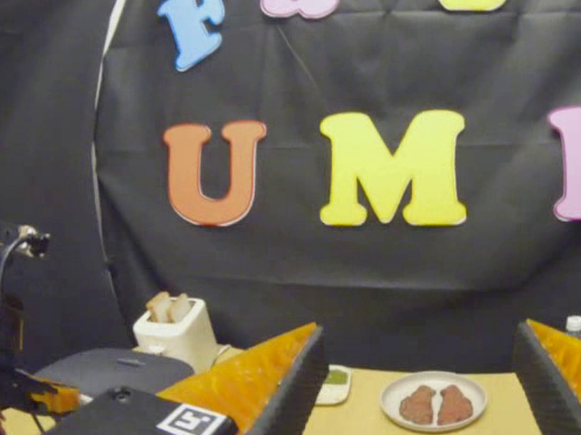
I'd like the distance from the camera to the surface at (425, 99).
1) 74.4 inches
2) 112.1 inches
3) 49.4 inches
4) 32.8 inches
4)
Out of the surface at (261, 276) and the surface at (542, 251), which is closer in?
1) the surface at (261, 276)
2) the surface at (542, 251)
2)
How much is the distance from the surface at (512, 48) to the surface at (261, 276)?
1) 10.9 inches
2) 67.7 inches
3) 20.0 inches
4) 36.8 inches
4)
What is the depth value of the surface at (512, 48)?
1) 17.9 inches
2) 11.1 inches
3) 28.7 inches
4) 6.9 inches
3)
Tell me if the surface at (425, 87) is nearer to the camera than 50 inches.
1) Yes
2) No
1)
